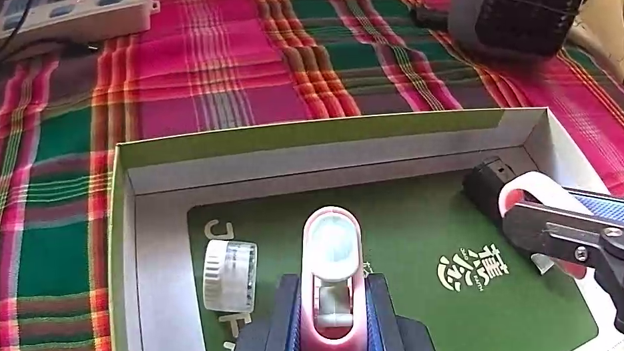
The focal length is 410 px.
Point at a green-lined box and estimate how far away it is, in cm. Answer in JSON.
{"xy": [159, 235], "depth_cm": 17.2}
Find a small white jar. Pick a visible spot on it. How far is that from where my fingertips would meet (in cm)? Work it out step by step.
Where the fingertips would meet: at (327, 288), depth ≈ 13.1 cm
Small white jar: at (231, 279), depth ≈ 14.0 cm
Ahead = object depth − fingertip depth = 14.0 − 13.1 = 0.9 cm
Right of the fingertips ≈ -3.4 cm
Down from the fingertips ≈ 0.0 cm
Total distance = √(ahead² + right² + down²) = √(0.9² + (-3.4)² + 0.0²) = 3.5 cm
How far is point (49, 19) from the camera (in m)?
0.237
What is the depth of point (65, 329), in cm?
13.7
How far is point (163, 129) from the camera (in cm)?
21.6
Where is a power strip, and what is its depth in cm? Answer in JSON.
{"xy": [29, 33], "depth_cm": 23.1}
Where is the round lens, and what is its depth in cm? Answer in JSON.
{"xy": [333, 275], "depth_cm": 11.2}
